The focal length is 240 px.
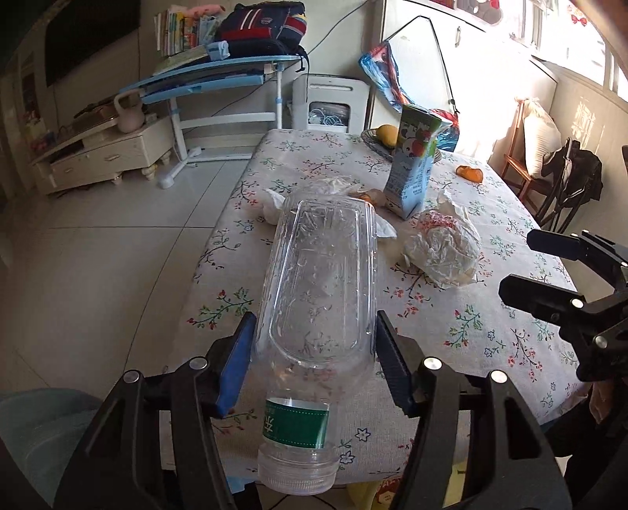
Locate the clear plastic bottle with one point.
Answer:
(318,283)

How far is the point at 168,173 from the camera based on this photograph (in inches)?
43.62

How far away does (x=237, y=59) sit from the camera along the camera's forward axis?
0.600 m

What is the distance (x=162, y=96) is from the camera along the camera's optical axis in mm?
704

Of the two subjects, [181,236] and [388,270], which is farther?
[181,236]

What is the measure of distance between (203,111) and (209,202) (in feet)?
2.108

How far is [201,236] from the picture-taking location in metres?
0.842

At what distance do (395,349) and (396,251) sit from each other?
0.156m

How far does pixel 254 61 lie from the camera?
60.7 cm

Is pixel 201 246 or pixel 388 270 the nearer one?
pixel 388 270

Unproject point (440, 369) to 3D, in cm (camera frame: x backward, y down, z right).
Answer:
(-6.8, 4.0, 4.4)

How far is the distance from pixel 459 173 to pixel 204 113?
1.366 m

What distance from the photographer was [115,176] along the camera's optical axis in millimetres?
1051

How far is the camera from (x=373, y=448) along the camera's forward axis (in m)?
0.109

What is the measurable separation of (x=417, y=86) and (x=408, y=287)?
112.4 centimetres

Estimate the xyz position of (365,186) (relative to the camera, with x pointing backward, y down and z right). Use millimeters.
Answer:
(-304, -90, 70)

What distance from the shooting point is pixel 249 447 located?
10.7 cm

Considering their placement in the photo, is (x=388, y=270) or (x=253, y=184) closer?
(x=388, y=270)
